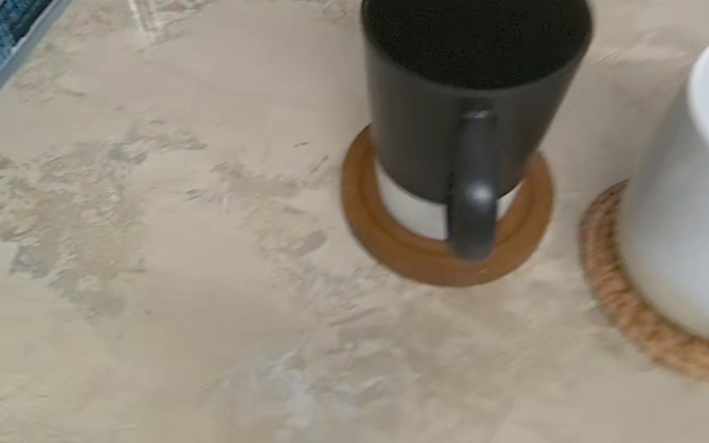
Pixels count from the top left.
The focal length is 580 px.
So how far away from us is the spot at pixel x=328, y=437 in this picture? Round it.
25 cm
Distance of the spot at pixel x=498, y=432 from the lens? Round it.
25 cm
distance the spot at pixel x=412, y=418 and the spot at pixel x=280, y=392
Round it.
6 cm
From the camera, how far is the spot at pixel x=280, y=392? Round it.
26 cm
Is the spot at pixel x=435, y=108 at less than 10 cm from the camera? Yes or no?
No
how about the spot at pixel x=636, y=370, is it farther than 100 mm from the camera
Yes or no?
Yes
